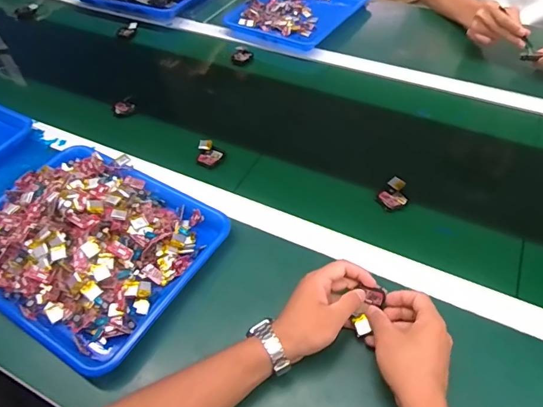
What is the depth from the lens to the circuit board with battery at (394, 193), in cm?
62.7
